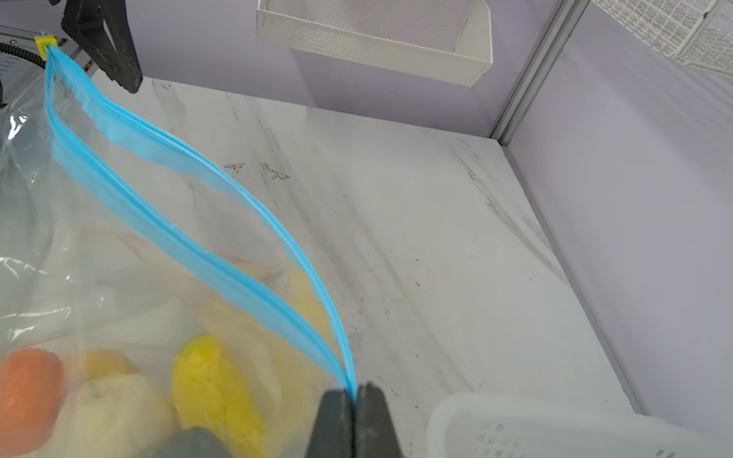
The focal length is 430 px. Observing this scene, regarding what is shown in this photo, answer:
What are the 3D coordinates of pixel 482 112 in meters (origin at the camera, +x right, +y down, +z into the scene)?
(0.222, -0.213, 0.814)

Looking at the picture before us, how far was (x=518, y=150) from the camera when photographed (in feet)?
2.667

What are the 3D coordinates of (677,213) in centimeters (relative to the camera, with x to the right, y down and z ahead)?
(35.2, -2.0, 50.5)

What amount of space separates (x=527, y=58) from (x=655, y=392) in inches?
19.97

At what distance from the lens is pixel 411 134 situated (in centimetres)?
74.9

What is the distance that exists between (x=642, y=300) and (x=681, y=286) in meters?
0.052

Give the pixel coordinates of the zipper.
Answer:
(167, 220)

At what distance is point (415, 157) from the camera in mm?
710

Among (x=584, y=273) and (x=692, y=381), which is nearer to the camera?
(x=692, y=381)

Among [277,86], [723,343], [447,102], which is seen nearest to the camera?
[723,343]

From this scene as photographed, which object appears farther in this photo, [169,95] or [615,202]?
[169,95]

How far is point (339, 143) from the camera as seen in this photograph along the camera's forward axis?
67.8 cm

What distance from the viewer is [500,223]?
0.658 metres

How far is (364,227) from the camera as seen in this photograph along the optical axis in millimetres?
576

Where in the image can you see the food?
(113,418)

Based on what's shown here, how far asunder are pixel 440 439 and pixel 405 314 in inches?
7.61

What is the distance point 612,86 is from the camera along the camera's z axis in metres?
0.606

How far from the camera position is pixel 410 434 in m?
0.426

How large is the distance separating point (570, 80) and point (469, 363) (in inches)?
18.36
